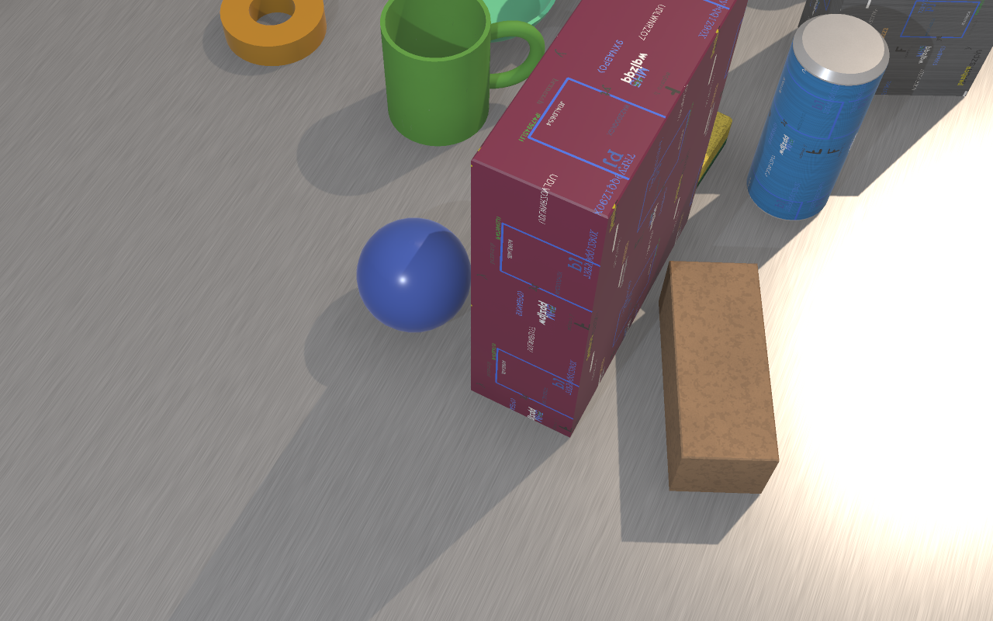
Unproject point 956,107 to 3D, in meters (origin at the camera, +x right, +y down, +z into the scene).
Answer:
(0.315, -0.139, 0.787)

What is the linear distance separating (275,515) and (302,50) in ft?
1.10

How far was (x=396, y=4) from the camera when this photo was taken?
723 mm

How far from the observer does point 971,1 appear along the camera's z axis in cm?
71.7

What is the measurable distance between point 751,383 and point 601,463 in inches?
3.71

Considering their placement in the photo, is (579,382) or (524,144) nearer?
(524,144)

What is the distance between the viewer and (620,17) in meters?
0.53

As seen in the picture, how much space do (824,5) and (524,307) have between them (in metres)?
0.35

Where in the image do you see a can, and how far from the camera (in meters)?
(815, 114), 0.646 meters

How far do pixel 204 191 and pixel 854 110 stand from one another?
0.40 metres

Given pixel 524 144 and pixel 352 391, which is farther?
pixel 352 391

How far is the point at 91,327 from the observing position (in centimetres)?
68.4

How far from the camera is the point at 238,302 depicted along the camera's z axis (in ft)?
2.28

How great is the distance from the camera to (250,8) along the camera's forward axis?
0.80 meters

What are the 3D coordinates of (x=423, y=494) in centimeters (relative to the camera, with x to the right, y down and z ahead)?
(-4.0, 10.1, 63.3)

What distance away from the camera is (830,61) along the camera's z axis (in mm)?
625

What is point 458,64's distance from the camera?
2.295 feet

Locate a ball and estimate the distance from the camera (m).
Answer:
[413,275], 0.634 m

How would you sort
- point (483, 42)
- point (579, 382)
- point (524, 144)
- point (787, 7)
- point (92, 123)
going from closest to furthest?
point (524, 144), point (579, 382), point (483, 42), point (92, 123), point (787, 7)
